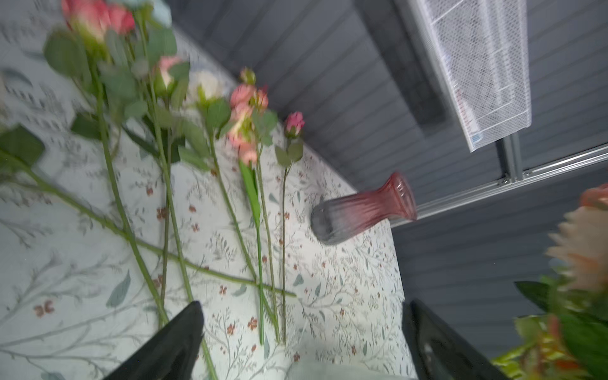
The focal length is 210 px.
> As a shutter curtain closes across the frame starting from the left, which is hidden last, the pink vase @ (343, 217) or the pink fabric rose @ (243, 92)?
the pink vase
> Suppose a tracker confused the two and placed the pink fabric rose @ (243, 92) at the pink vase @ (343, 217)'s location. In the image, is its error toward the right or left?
right
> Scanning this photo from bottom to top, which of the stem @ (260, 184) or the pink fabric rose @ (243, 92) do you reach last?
the pink fabric rose
